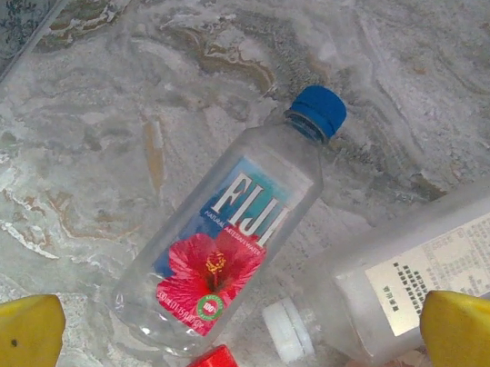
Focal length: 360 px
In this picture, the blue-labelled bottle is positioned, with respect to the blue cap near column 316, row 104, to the left.
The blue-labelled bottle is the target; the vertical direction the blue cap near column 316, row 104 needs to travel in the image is down.
